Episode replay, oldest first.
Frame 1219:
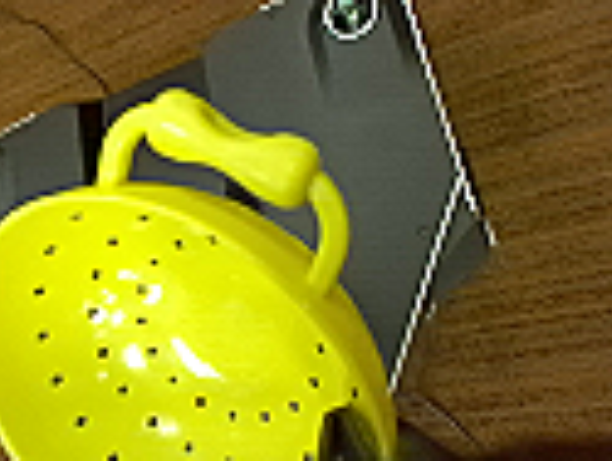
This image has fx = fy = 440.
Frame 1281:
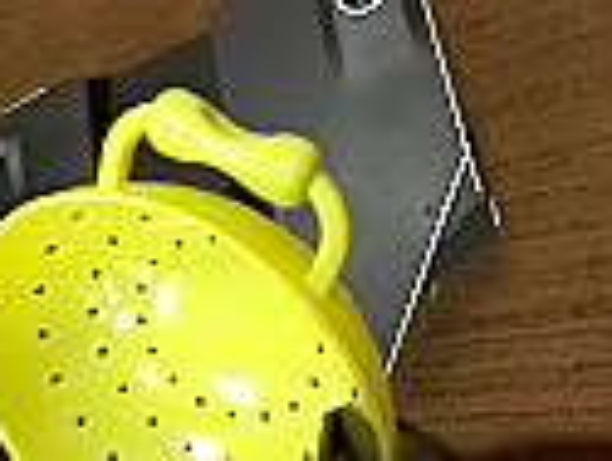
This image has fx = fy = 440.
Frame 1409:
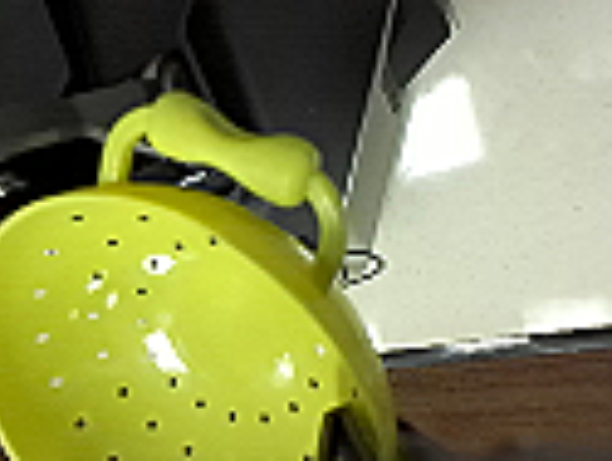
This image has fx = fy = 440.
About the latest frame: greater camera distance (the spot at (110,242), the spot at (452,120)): spot at (452,120)
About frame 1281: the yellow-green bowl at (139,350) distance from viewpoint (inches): 6
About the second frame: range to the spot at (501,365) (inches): 26
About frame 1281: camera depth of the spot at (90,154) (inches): 22
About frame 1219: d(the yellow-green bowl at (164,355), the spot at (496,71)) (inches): 21
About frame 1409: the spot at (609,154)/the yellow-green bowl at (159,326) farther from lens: spot at (609,154)
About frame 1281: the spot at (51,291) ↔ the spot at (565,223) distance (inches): 24
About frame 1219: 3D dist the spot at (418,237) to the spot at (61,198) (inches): 13
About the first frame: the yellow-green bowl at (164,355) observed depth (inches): 6
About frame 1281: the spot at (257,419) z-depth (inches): 6
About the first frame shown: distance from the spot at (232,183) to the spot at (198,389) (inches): 14
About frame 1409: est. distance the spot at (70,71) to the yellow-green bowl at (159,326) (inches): 21
